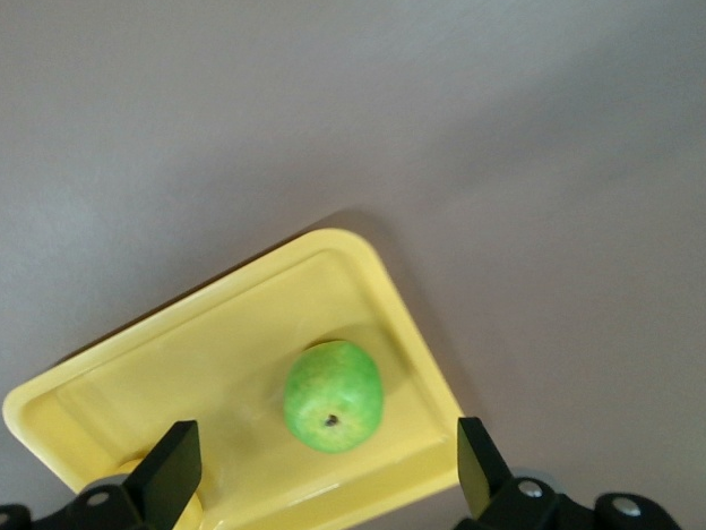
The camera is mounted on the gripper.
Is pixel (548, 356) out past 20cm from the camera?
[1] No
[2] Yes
2
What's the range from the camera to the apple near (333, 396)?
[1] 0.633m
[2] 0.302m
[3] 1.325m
2
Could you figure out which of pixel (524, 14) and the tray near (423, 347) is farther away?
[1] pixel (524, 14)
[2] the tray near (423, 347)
2
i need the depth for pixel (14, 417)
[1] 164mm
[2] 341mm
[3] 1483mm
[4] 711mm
2
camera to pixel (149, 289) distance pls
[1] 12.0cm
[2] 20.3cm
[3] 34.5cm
3
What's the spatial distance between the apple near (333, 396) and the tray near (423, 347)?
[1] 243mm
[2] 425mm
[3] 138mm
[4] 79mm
4
